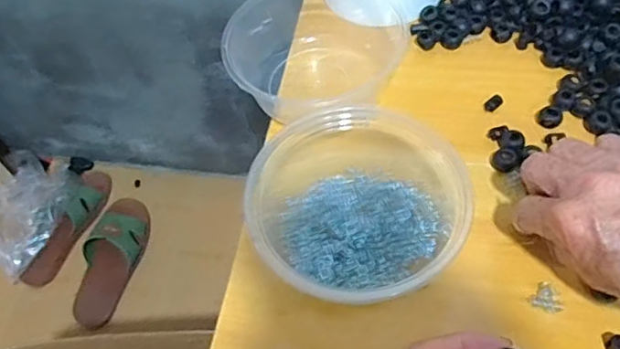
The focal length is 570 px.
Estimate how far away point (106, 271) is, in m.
0.921
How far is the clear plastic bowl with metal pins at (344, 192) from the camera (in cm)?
37.1
